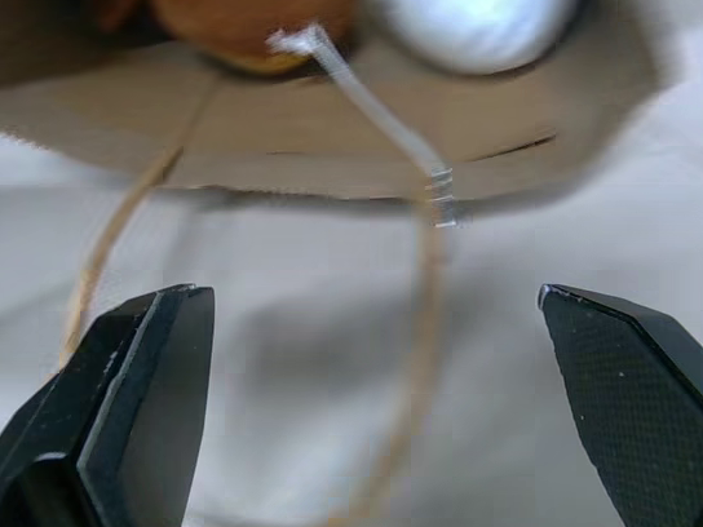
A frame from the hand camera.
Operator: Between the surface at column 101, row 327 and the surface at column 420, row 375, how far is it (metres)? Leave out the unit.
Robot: 0.081
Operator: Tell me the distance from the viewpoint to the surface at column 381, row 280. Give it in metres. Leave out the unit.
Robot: 0.144
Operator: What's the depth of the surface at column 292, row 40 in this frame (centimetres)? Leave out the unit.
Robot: 17.7
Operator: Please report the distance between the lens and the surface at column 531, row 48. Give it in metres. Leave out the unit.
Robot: 0.174
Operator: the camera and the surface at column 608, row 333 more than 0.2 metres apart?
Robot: No.
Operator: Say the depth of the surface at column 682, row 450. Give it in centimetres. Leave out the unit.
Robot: 6.5
